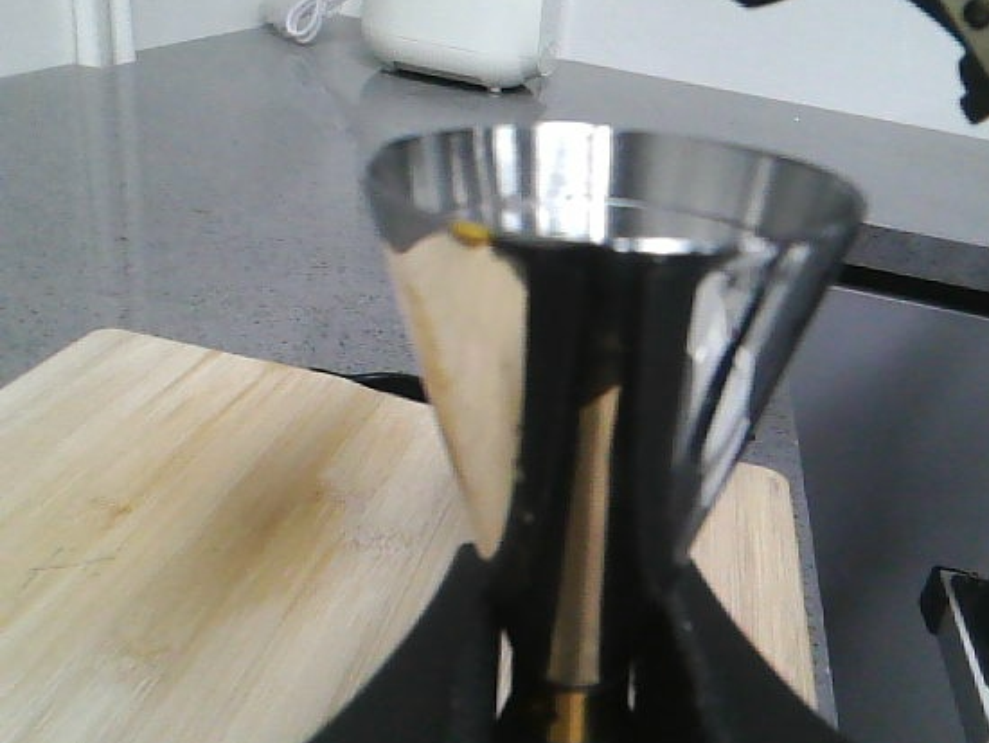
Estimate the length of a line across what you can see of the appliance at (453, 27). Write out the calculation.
Physical size ≈ 21.6 cm
Edges: (362, 27), (556, 27)
Size in the image = 556 − 362 = 194 px
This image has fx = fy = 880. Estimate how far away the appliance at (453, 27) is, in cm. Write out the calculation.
Distance from the camera = focal length × physical size / size in the image = 880 × 21.6 / 194 = 98.0 cm
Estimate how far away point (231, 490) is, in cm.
28.0
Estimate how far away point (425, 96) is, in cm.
92.9
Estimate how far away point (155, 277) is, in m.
0.45
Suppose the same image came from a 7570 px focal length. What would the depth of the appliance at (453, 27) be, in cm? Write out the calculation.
Distance from the camera = focal length × physical size / size in the image = 7570 × 21.6 / 194 = 842.8 cm
